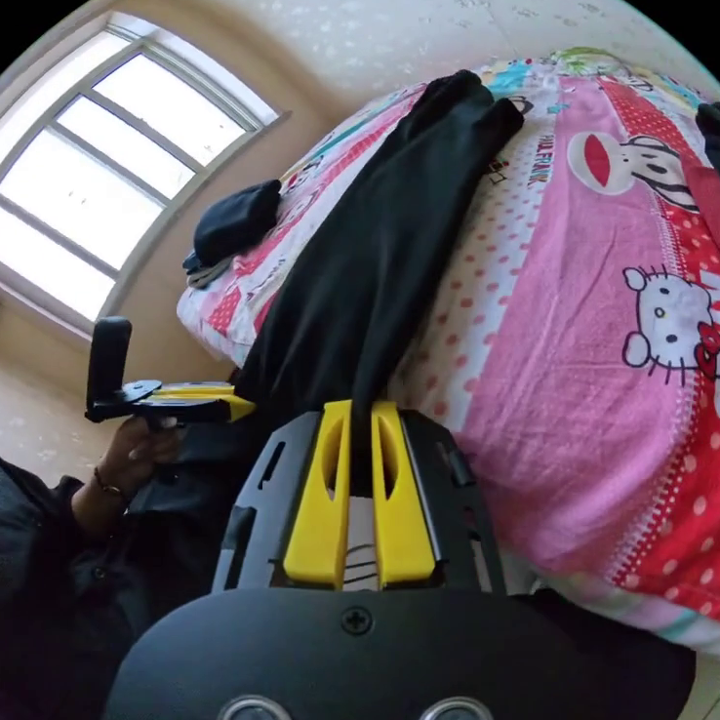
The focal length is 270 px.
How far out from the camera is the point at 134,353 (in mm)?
1442

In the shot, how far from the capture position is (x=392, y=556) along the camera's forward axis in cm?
5.5

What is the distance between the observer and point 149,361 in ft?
4.945

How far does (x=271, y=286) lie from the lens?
1.412 ft

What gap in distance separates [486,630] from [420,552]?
1.01 inches

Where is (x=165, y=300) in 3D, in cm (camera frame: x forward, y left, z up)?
(149.8, 124.2, 43.1)

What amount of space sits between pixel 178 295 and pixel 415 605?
77.61 inches

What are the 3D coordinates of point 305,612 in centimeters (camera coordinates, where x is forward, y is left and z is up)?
(3.7, 1.1, -4.8)

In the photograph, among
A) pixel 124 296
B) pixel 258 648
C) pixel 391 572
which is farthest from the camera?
pixel 124 296

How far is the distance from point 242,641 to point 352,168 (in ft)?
2.617

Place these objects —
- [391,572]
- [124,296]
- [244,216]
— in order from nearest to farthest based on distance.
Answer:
[391,572]
[244,216]
[124,296]

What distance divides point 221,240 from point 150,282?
1162 millimetres

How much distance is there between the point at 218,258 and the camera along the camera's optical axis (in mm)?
762

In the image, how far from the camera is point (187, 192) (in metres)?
1.469

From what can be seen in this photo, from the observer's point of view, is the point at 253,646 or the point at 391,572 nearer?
the point at 253,646

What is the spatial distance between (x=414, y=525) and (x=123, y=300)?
2041 millimetres

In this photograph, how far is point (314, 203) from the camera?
608 millimetres

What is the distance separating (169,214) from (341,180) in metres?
1.582

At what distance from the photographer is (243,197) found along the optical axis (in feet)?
2.701

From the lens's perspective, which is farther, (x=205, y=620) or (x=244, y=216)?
(x=244, y=216)

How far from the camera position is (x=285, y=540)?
0.058 m

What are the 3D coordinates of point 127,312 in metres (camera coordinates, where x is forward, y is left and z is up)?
(1.370, 1.470, 0.372)

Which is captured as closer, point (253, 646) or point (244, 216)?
point (253, 646)
